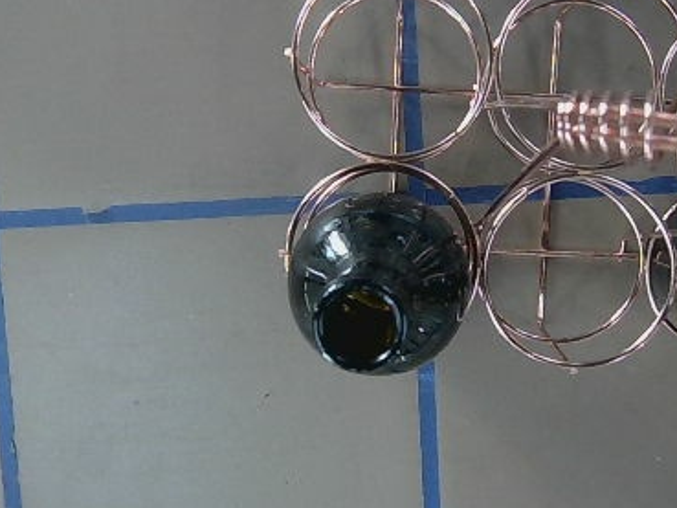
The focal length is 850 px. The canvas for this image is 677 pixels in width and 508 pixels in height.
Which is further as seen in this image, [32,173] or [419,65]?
[32,173]

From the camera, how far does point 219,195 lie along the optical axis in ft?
1.61

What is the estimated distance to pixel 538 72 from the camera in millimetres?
464

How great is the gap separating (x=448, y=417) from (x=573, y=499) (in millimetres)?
88

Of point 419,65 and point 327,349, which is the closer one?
point 327,349

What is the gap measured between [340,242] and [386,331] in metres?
0.09

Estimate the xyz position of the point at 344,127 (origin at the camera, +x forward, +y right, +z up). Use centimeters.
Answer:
(47.9, 0.3, 7.1)

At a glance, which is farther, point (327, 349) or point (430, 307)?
point (430, 307)

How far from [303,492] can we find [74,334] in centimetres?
16.0

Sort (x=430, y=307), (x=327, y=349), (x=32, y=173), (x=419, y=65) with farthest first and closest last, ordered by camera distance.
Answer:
(x=32, y=173), (x=419, y=65), (x=430, y=307), (x=327, y=349)

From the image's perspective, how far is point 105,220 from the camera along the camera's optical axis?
49.9 centimetres

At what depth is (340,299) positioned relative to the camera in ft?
0.77

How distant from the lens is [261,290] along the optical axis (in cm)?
49.2

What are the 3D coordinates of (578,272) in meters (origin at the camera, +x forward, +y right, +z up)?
(0.470, 0.136, -0.010)

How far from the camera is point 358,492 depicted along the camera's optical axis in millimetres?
496

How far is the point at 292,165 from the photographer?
19.05 inches

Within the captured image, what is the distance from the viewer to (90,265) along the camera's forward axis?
1.646 ft

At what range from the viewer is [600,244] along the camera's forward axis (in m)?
0.47

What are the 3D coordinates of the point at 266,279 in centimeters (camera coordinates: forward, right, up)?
(49.1, -4.0, -1.5)

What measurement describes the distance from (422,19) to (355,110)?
0.207ft

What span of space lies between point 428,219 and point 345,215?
0.104 ft

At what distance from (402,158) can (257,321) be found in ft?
0.52

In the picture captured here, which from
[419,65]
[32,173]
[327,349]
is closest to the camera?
[327,349]
